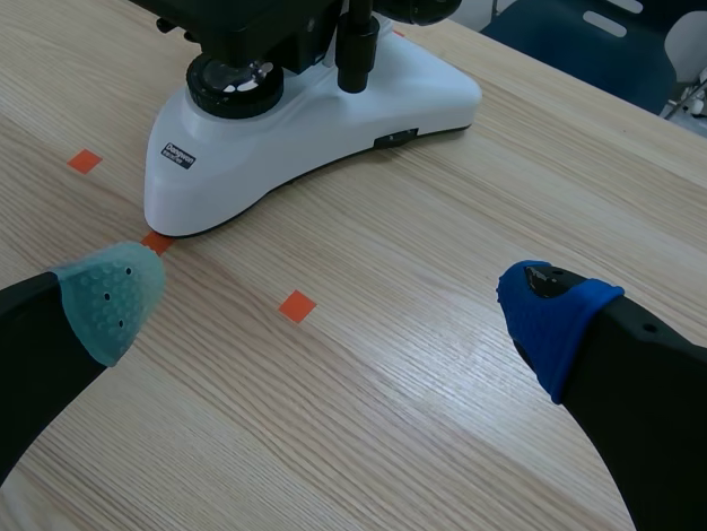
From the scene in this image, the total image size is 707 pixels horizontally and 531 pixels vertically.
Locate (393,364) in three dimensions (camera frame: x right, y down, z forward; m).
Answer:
(0.027, 0.067, 0.300)

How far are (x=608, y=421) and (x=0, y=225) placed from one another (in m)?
0.394

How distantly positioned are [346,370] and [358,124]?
7.38 inches

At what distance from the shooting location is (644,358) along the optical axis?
72 millimetres

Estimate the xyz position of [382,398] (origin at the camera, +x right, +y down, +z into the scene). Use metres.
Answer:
(0.019, 0.087, 0.288)

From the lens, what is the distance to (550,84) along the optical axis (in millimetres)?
463

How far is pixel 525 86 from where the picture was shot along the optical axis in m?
0.457

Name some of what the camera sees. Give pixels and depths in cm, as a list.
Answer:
- small orange square (296,306): 31.4 cm
- microscope (334,103): 33.1 cm
- round black lamp housing (234,81): 28.9 cm
- wooden table (446,449): 27.6 cm
- dark blue chair (582,42): 102.5 cm

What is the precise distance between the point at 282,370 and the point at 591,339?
0.231 meters

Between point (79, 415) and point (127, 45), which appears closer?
point (79, 415)

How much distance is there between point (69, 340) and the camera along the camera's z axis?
0.291ft

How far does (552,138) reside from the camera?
0.422m

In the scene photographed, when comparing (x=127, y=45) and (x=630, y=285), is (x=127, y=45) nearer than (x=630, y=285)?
No

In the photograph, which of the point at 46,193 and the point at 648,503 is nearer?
the point at 648,503

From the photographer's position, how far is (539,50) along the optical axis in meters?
0.999

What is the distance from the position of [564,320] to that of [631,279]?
315mm

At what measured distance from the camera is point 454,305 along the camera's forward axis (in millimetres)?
325

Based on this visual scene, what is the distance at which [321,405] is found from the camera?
28.2cm
